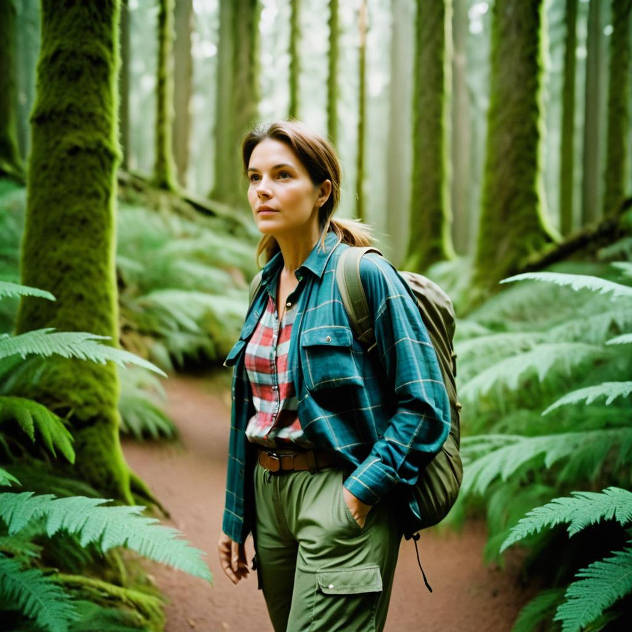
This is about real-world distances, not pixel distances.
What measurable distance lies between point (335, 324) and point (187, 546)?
42.6 inches

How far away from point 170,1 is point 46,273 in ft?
27.2

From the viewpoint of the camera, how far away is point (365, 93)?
470 inches

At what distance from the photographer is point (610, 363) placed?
158 inches

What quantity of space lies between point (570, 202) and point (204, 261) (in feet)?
30.2

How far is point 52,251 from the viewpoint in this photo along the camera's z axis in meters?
3.71

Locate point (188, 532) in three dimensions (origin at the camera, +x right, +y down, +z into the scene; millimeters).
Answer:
(-1001, 1694, 4289)

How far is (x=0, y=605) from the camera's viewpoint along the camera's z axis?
2.18 m

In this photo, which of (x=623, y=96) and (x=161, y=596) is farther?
(x=623, y=96)

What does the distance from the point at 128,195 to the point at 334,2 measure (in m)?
6.78

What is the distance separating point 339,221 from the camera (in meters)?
2.22

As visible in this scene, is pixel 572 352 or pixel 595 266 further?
pixel 595 266

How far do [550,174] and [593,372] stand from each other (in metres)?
32.5

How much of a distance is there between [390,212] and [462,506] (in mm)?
14101

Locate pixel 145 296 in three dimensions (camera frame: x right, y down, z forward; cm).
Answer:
(-224, -26, 718)

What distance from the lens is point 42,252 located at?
12.2 ft

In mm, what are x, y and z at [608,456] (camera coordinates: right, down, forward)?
(2235, 1069, 4176)

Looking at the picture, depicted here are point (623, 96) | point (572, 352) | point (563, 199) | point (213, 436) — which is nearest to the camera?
point (572, 352)

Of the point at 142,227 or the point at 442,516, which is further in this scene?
the point at 142,227

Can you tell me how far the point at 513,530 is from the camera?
2166 millimetres

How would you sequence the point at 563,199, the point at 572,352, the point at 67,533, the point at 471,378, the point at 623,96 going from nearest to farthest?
the point at 67,533, the point at 572,352, the point at 471,378, the point at 623,96, the point at 563,199

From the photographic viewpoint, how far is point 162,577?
3.75m

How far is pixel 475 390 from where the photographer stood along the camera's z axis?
400 cm
